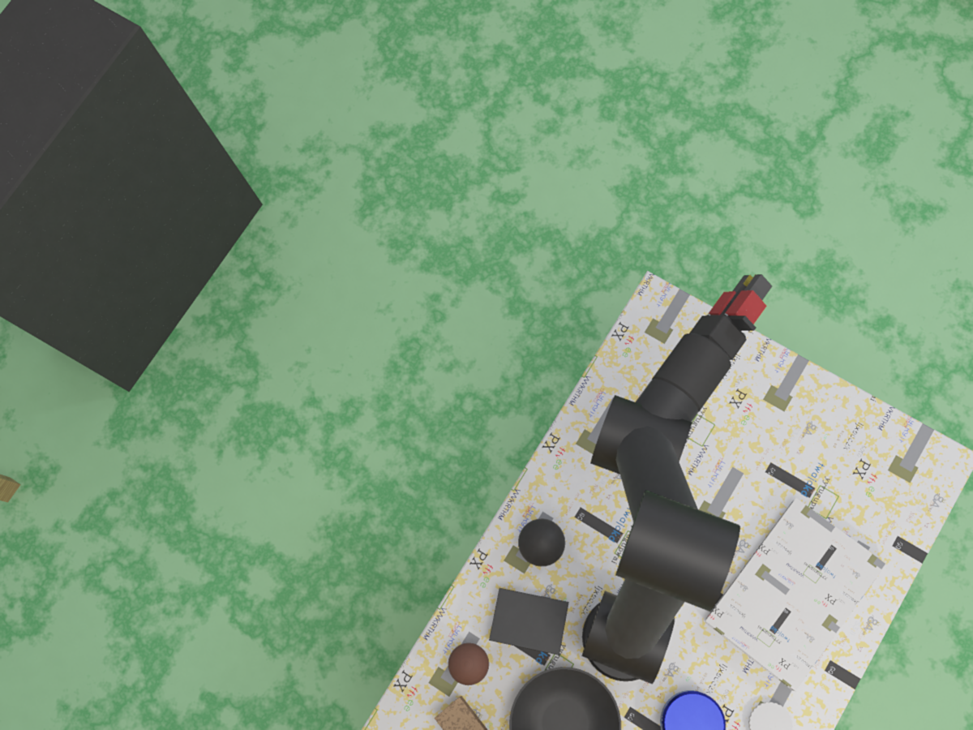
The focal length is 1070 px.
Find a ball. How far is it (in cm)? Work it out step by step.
Location: (542, 542)
Opposite edges: (541, 518), (541, 566)
Apparent size = 566 - 518 = 48 px
True size ~ 6.5 cm
Distance = focal length * true size / apparent size = 1070 * 6.5 / 48 = 144.9 cm
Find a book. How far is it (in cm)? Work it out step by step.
Location: (795, 594)
Opposite edges: (749, 656), (841, 531)
Apparent size = sqrt((841 - 749)**2 + (656 - 531)**2) = 155 px
True size ~ 21.6 cm
Distance = focal length * true size / apparent size = 1070 * 21.6 / 155 = 149.1 cm
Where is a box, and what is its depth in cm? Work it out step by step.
Location: (529, 621)
Opposite edges: (493, 614), (563, 628)
Apparent size = sqrt((563 - 493)**2 + (628 - 614)**2) = 71 px
True size ~ 9.8 cm
Distance = focal length * true size / apparent size = 1070 * 9.8 / 71 = 147.7 cm
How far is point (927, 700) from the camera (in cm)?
206.6
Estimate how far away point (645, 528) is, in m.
1.00
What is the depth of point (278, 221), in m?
2.43
